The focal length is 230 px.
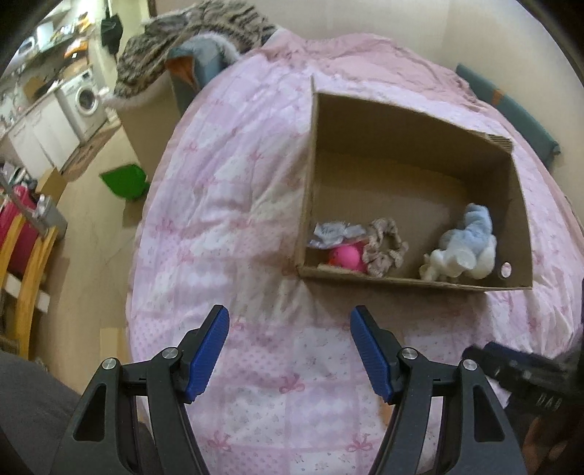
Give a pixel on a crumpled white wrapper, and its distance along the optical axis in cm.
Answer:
(334, 234), 23.5 cm

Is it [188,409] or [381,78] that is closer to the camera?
[188,409]

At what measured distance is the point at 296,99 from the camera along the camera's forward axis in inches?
18.46

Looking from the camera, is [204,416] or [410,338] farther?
[410,338]

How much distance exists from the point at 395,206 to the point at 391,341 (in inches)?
9.18

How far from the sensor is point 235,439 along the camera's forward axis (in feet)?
0.48

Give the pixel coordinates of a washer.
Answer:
[83,101]

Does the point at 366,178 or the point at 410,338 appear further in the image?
the point at 366,178

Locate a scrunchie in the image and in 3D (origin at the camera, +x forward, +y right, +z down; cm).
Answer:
(385, 247), at (25.5, 11.7, -0.1)

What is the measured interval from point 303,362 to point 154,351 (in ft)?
0.50

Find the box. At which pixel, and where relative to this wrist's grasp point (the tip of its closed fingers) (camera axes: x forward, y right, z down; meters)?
(412,128), offset (0.078, 0.146, -0.177)

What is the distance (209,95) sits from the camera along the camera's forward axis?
0.35 metres

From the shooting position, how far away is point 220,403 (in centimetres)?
17.0

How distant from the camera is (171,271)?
24.4cm

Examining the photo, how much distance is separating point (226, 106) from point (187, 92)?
13.9 centimetres

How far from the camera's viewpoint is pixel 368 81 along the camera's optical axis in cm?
68.6

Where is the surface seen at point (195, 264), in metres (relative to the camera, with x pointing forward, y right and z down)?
(0.241, -0.108, 0.018)

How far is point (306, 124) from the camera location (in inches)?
15.97

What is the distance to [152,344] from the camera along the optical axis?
0.615ft

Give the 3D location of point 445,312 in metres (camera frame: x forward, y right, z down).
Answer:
(0.217, 0.190, 0.078)

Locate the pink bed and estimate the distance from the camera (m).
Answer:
[226, 205], 0.293 m

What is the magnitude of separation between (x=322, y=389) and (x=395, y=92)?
906 mm

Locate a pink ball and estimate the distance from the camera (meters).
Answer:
[345, 257], 0.222 meters
